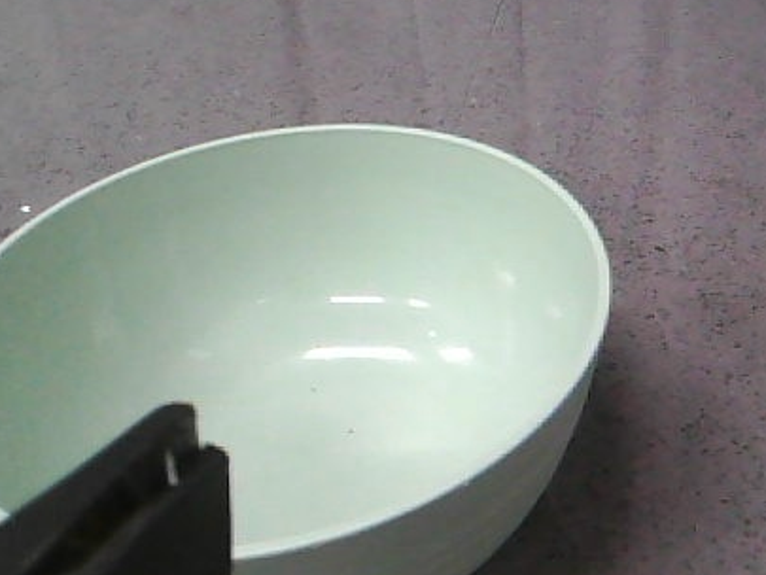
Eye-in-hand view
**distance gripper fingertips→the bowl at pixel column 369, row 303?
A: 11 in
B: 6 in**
A

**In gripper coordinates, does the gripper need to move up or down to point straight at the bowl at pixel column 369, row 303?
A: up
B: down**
B

